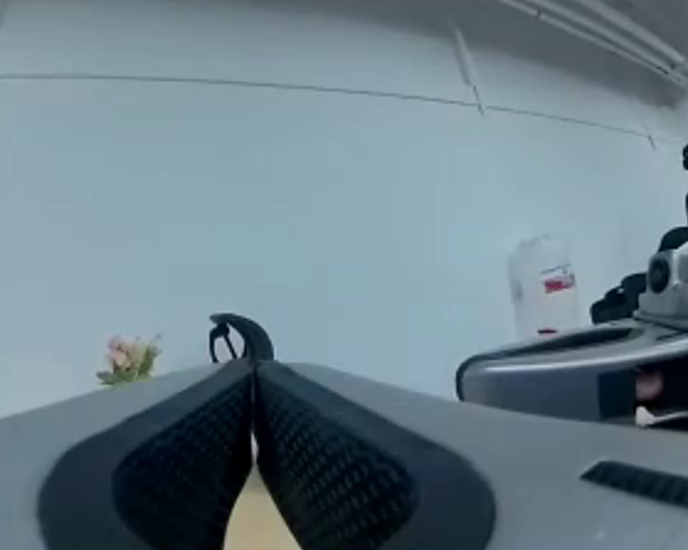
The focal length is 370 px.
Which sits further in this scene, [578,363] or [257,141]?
[257,141]

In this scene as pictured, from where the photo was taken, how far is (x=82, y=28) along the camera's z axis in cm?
112.3

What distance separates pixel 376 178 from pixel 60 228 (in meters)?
1.300

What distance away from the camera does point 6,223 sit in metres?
0.961

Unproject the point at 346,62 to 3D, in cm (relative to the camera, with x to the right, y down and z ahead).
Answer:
(5.1, -104.5, 167.6)

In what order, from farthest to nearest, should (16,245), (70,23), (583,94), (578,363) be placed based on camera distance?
(583,94), (70,23), (16,245), (578,363)

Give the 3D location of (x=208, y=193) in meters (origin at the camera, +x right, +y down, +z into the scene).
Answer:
(-0.503, -0.295, 1.303)

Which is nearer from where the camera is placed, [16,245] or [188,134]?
[16,245]

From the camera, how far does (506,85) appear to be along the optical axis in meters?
2.184

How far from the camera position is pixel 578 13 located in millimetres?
2044

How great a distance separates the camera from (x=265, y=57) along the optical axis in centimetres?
148.8

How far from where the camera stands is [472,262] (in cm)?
178.7

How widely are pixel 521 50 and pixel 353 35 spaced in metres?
1.456

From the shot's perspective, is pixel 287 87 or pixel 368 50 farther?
pixel 368 50

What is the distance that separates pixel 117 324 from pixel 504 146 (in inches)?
83.08

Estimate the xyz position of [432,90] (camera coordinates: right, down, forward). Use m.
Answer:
(0.522, -0.974, 1.887)

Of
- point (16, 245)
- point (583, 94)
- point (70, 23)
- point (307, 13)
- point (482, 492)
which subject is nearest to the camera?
point (482, 492)

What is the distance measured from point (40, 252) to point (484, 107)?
232.5 centimetres

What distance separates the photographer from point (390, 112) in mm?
1732

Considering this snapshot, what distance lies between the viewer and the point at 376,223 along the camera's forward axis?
159.4 centimetres

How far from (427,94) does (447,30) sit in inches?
25.32

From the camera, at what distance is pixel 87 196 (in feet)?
3.618

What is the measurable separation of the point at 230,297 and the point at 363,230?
2.004 feet
